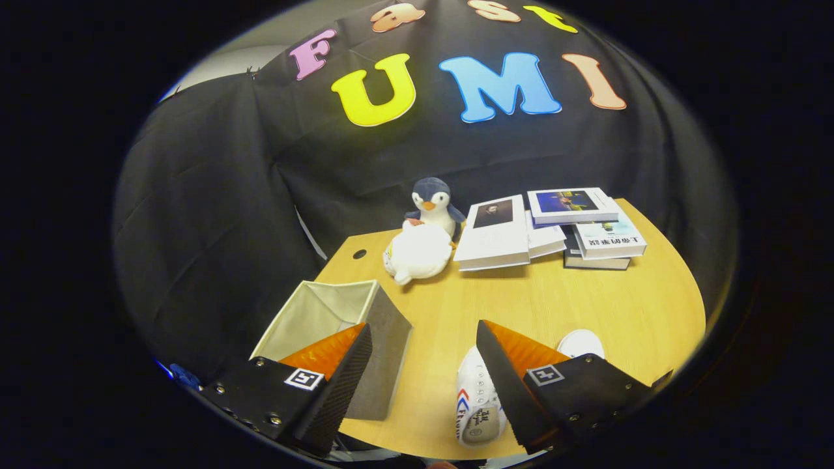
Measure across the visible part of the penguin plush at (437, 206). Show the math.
Real size ≈ 14.5 cm
Edges: (412, 199), (462, 213)
Size in pixels = √((462 − 412)² + (213 − 199)²) = 52 px
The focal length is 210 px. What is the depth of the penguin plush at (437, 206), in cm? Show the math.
Distance from the camera = focal length × real size ÷ size in pixels = 210 × 14.5 ÷ 52 = 58.6 cm
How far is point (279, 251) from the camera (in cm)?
87.7
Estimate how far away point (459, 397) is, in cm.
23.0
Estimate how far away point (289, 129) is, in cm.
70.6
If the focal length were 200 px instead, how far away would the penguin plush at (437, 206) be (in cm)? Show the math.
Distance from the camera = focal length × real size ÷ size in pixels = 200 × 14.5 ÷ 52 = 55.8 cm
